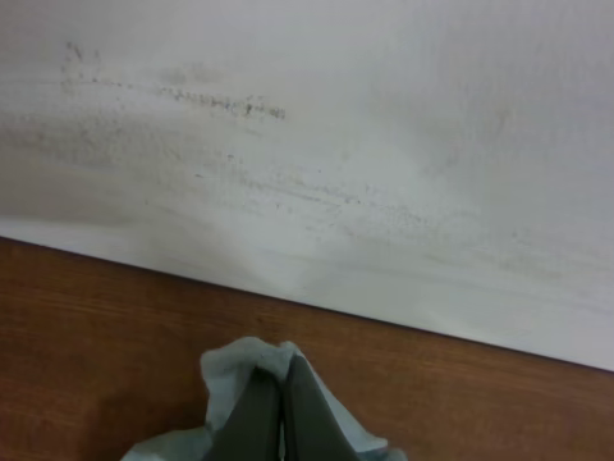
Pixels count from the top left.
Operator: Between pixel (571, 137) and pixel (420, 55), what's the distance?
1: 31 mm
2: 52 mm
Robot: 2
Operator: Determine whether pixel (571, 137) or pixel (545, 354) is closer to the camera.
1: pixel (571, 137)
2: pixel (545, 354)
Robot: 1
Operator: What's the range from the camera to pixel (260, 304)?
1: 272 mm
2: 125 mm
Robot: 1
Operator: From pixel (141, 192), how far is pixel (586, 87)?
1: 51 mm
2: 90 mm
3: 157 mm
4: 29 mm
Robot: 3
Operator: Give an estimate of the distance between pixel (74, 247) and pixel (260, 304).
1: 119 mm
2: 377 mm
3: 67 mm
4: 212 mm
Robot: 1
